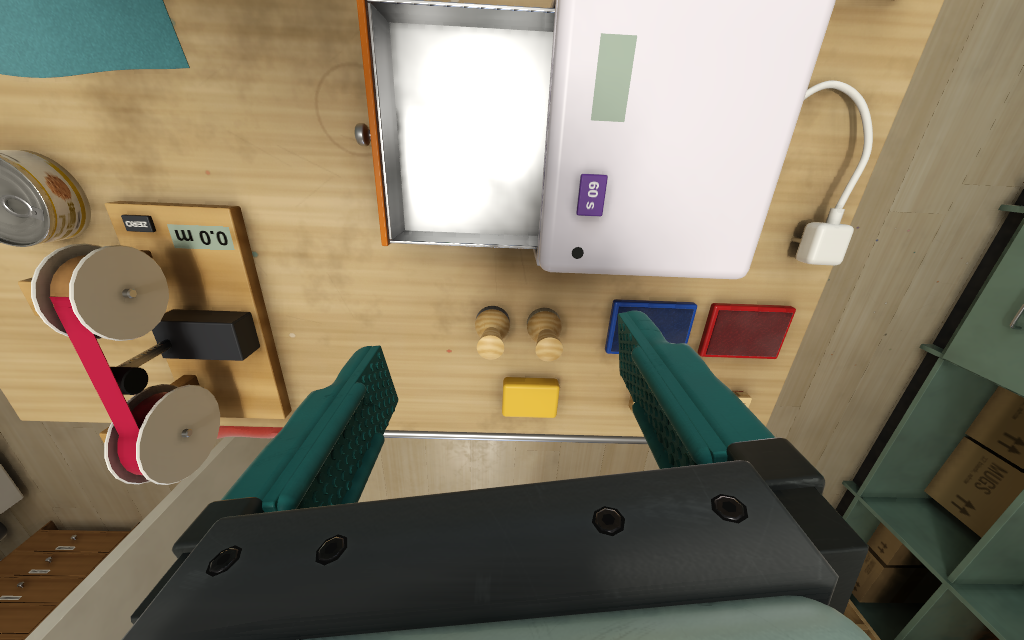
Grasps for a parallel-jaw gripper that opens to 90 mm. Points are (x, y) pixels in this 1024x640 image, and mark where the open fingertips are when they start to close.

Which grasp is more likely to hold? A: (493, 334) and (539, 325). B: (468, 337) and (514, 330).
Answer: B

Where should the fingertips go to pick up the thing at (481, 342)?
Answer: [[470, 332], [513, 335]]

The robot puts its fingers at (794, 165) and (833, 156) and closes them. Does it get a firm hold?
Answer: No

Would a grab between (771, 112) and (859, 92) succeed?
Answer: No

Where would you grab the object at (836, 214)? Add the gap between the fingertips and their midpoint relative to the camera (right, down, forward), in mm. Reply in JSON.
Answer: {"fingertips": [[777, 226], [850, 206]], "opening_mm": 71, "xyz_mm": [307, -106, 376]}

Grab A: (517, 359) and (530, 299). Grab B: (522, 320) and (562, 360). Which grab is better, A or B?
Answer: B

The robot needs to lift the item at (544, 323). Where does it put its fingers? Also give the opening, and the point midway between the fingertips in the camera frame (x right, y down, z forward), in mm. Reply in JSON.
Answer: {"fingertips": [[525, 339], [567, 330]], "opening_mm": 47, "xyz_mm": [37, 16, 397]}

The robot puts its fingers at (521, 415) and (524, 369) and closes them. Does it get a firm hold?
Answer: Yes

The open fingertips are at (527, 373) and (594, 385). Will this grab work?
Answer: No

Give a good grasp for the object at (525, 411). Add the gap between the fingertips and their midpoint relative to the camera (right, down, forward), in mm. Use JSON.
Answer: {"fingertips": [[496, 384], [561, 400]], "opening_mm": 87, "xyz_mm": [22, 93, 471]}

